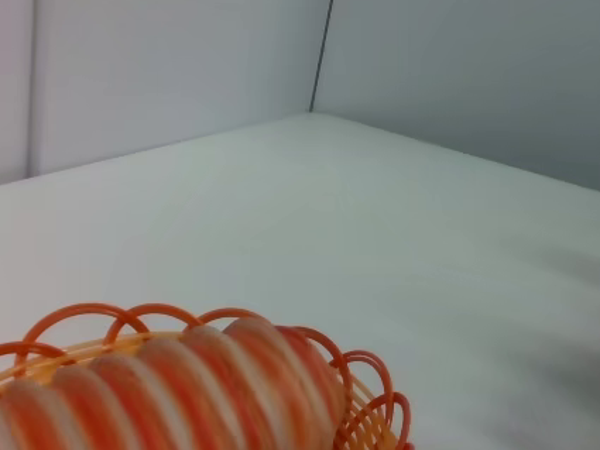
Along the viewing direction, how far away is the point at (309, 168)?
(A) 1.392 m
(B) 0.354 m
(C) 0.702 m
(C) 0.702 m
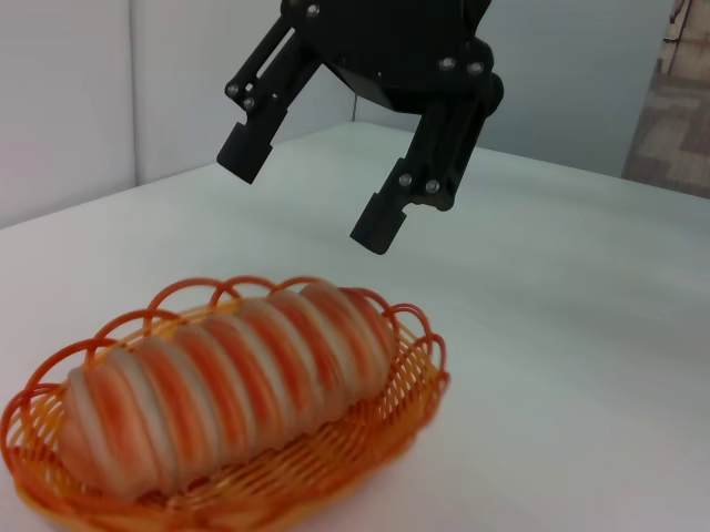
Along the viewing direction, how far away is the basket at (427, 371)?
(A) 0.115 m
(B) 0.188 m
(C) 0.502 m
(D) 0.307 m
(D) 0.307 m
